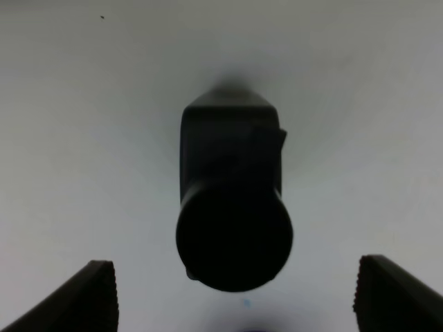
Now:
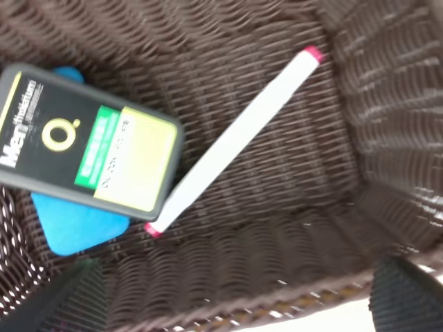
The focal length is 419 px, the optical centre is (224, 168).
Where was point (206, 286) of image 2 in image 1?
out of view
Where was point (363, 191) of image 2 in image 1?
out of view
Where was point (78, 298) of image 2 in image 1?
on the gripper
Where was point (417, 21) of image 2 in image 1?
out of view
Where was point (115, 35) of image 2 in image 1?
out of view
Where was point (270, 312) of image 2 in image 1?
out of view
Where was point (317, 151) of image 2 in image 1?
out of view
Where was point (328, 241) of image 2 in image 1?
out of view
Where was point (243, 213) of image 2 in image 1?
out of view
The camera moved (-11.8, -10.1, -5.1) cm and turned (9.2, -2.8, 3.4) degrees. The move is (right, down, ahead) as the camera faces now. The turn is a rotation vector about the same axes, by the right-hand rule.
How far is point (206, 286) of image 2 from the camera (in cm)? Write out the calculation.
In image 1: out of view, so can't triangulate
Depth ≈ 20.7 cm
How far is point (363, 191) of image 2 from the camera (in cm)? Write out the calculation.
In image 1: out of view, so can't triangulate
Depth ≈ 25.3 cm
